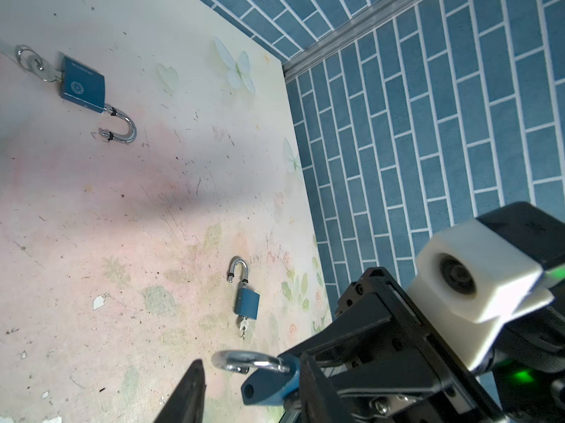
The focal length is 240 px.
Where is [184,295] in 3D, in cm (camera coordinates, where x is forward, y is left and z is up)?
(28.4, 12.7, -10.1)

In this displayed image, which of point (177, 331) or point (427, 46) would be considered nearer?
point (177, 331)

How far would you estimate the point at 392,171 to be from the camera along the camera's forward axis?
635 mm

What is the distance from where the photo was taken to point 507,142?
0.537 metres

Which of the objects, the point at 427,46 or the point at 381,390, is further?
the point at 427,46

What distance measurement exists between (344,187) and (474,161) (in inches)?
10.42

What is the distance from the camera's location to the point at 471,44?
55.1 centimetres

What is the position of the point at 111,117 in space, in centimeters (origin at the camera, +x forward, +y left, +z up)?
(24.9, 19.1, 9.7)

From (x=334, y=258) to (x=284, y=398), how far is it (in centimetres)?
63.1

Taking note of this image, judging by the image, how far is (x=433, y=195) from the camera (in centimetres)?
60.1

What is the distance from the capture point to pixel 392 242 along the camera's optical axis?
0.652m

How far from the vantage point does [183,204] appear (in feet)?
1.016

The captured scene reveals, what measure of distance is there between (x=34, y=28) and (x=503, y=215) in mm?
366

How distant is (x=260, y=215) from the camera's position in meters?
0.463

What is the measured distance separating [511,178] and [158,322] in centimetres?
67.8

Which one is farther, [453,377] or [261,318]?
[261,318]

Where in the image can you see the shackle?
(244, 360)

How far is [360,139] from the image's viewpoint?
66.3 cm
